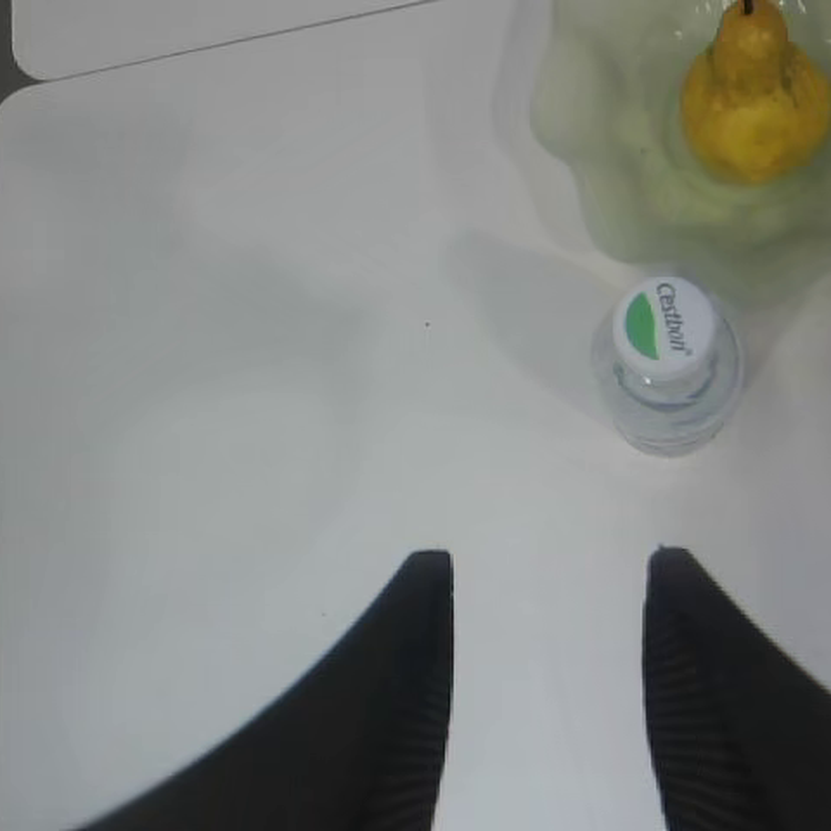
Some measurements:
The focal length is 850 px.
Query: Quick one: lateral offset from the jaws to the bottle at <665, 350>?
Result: right 0.038 metres
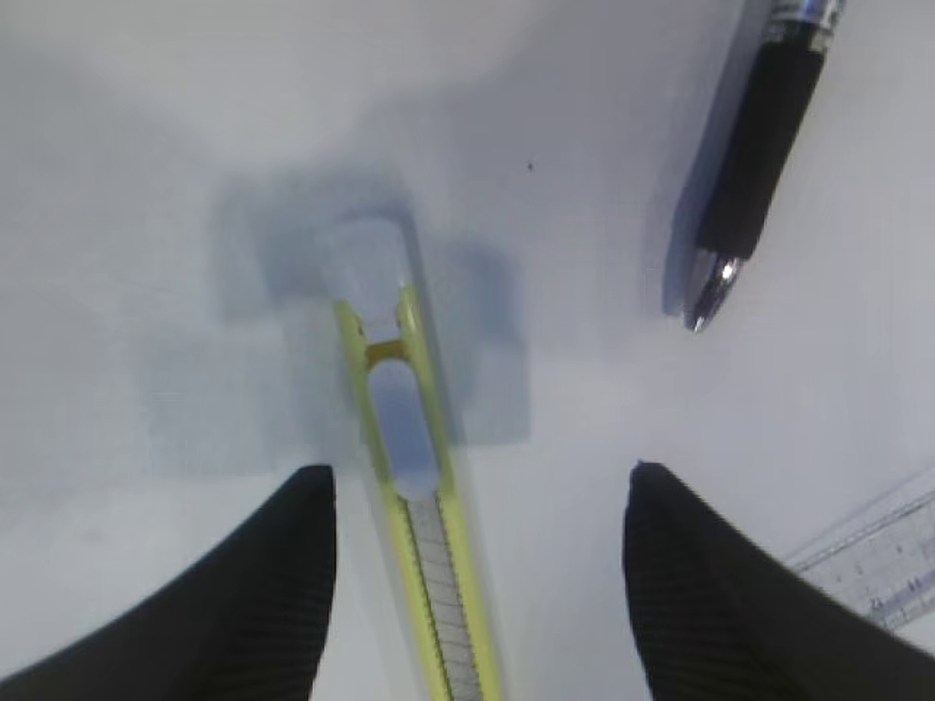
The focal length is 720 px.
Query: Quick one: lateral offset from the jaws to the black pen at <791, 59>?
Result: right 0.056 metres
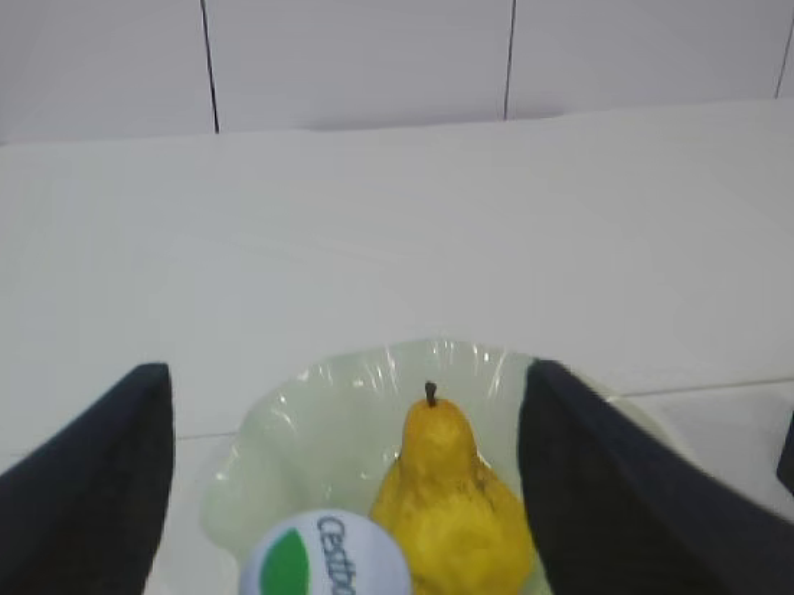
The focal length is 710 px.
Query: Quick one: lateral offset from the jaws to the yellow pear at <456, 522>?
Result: right 0.047 metres
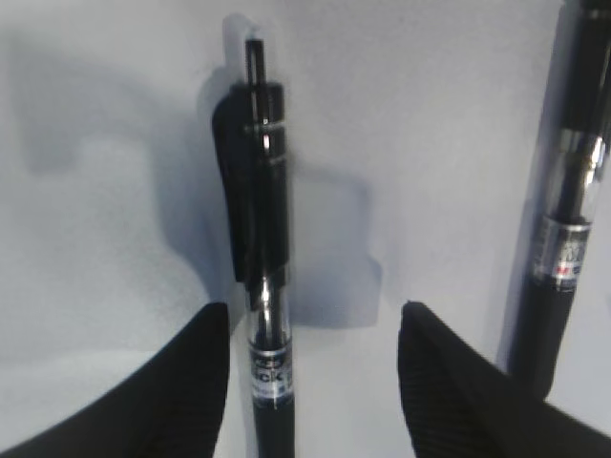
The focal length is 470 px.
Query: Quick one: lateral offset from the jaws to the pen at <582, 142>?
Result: right 0.065 metres
